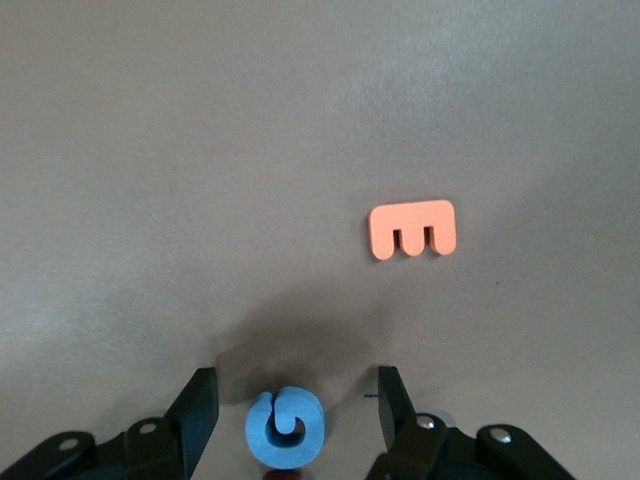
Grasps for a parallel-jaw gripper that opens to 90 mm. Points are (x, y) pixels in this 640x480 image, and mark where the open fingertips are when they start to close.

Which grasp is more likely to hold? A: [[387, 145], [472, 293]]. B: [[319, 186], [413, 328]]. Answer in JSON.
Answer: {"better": "A", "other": "slips"}

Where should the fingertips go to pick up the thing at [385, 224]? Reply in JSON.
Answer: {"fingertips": [[407, 173], [411, 282]]}

